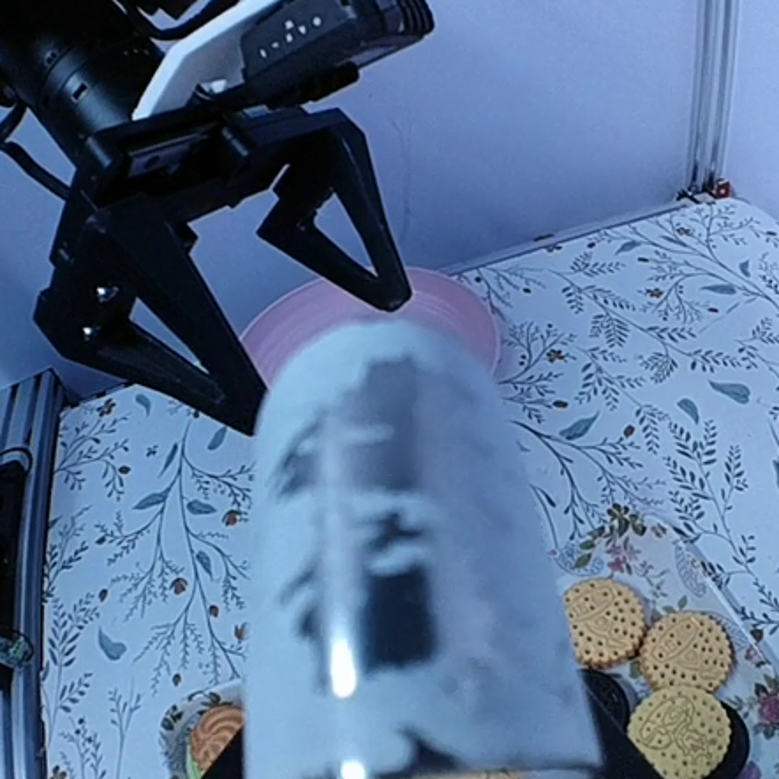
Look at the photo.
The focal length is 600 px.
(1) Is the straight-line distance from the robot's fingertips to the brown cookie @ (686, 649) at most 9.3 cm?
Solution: no
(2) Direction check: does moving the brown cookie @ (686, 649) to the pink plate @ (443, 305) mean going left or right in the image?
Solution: left
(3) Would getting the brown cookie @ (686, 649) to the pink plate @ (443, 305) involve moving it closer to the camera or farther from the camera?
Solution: farther
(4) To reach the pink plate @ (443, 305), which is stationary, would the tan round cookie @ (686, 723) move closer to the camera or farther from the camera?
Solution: farther
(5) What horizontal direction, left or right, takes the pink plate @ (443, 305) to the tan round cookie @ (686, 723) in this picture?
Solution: right
